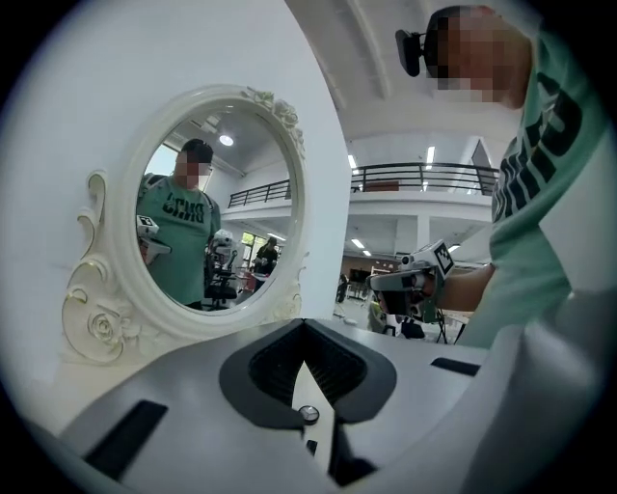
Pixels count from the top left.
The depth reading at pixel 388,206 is 104.6 inches.
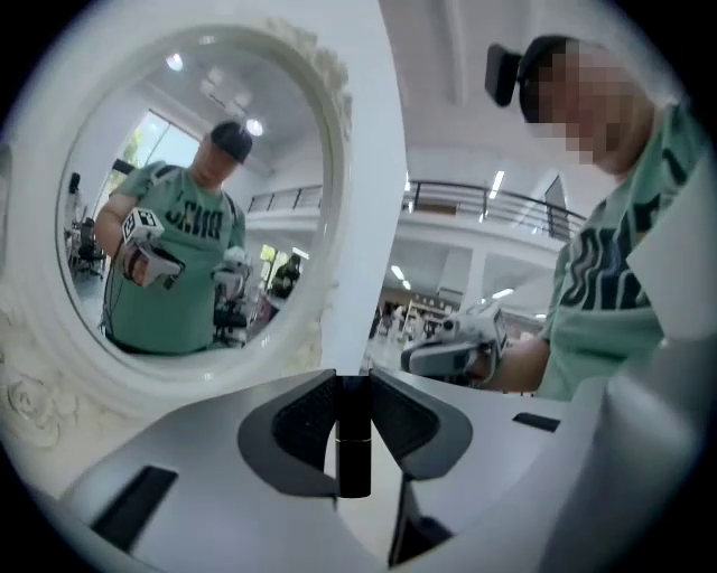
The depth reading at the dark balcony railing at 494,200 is 107.7 inches.
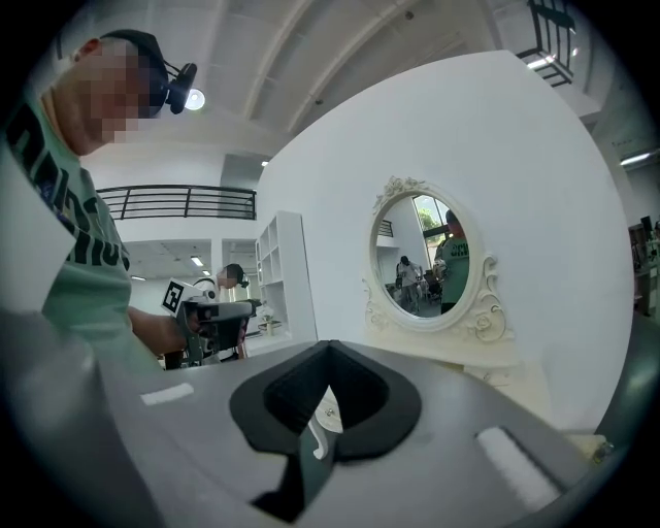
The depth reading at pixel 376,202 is 29.2 inches.
